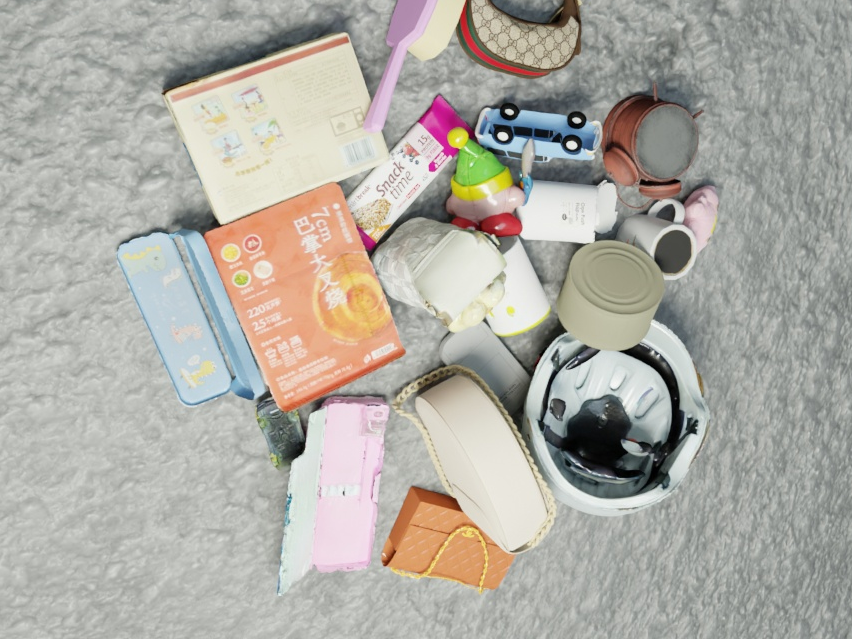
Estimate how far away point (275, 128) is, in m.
0.993
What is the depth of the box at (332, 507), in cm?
113.9
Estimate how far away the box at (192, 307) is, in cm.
103.2
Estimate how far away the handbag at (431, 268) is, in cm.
108.2
